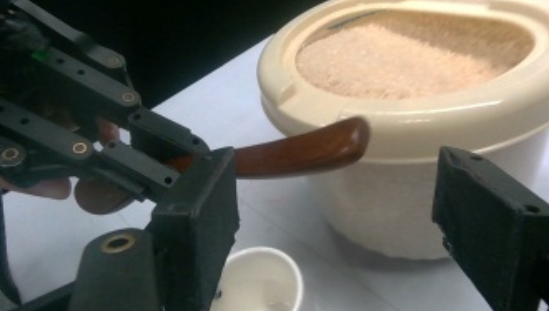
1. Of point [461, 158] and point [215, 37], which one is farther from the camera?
Point [215, 37]
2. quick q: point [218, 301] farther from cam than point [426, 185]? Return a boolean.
True
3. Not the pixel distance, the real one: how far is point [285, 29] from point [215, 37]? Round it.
About 112 cm
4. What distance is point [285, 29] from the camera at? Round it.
About 27 cm
